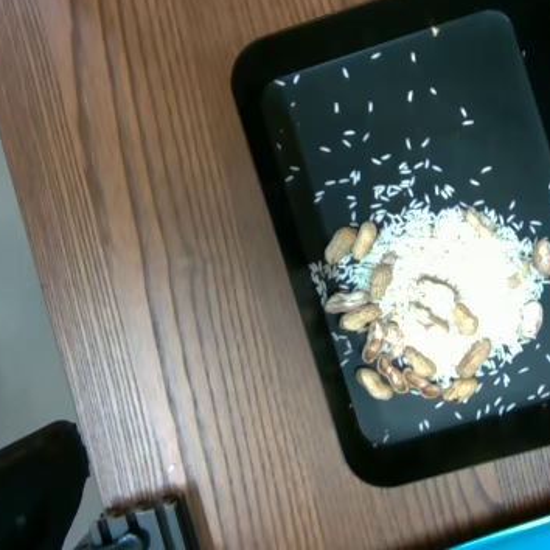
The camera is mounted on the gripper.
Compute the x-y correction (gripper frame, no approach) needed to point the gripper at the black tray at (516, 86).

right: 120 mm, up: 38 mm

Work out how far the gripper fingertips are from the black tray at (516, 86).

294 mm

